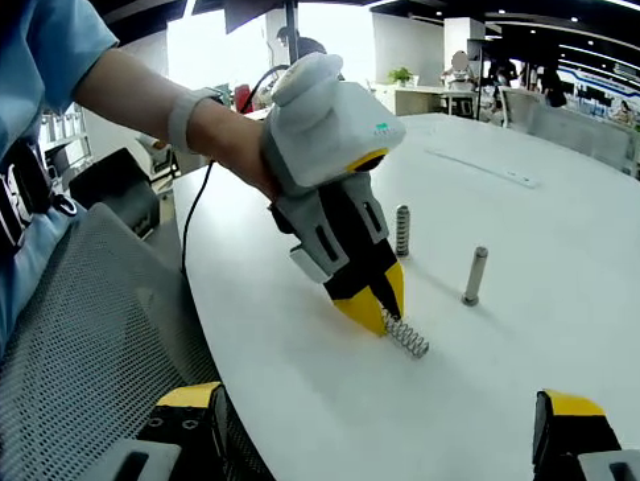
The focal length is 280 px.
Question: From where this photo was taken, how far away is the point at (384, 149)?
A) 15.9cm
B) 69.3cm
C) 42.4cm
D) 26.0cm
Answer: A

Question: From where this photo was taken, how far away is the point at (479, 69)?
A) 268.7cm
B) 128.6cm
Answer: A

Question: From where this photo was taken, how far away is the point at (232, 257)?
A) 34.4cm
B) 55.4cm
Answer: A

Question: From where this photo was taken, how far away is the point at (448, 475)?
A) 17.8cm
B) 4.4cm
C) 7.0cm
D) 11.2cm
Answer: D

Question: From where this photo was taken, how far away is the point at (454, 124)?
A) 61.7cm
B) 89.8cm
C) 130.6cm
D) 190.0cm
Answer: B

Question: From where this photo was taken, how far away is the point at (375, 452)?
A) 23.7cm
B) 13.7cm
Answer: B

